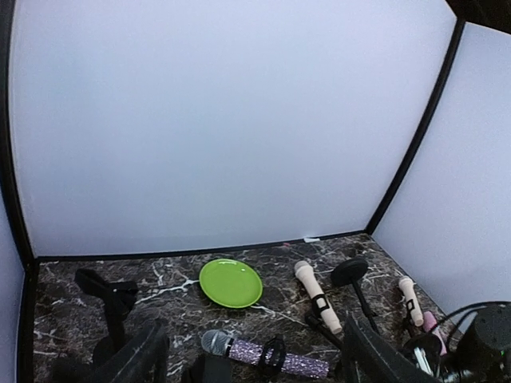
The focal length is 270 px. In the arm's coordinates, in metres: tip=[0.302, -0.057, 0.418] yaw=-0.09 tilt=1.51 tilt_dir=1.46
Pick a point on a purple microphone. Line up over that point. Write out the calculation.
Purple microphone: at (267, 357)
Spot straight below the gripper: below the picture
Error right in the picture ≈ 0.125 m
Error up in the picture ≈ 0.181 m
Picture right, in the arm's axes = (cos(yaw), sin(yaw)) = (cos(-0.09), sin(-0.09)) = (0.996, -0.090)
Picture up, in the arm's axes = (-sin(yaw), cos(yaw)) = (0.090, 0.996)
Move = error right * picture right + error up * picture up = 0.125 * (0.996, -0.090) + 0.181 * (0.090, 0.996) = (0.141, 0.169) m
New position = tip + move = (0.302, -0.057) + (0.141, 0.169) = (0.443, 0.112) m
Length of the move = sqrt(0.141^2 + 0.169^2) = 0.220 m
Lined up before the move (within 0.02 m)? 0.220 >= 0.02, so no
